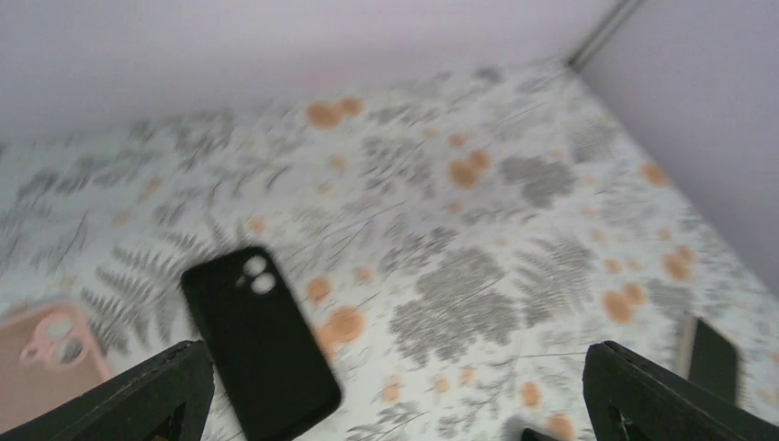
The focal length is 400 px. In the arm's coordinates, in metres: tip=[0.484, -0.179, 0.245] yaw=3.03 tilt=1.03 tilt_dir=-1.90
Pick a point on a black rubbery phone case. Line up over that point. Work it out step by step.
Black rubbery phone case: pixel (282, 390)
Spot straight below the gripper: (287, 431)
Offset right in the picture: about -0.007 m
Offset up in the picture: about 0.028 m
Picture right, in the arm's axes = (cos(yaw), sin(yaw)) = (cos(3.03), sin(3.03)) = (-0.994, 0.111)
Picture up, in the arm's axes = (-sin(yaw), cos(yaw)) = (-0.111, -0.994)
Move = offset right * picture right + offset up * picture up = -0.007 * (-0.994, 0.111) + 0.028 * (-0.111, -0.994) = (0.004, -0.029) m
Target = tip + move = (0.484, -0.179) + (0.004, -0.029) = (0.488, -0.208) m
Length of the move = sqrt(0.004^2 + (-0.029)^2) = 0.029 m
Already lined up (within 0.02 m)? 0.029 >= 0.02, so no
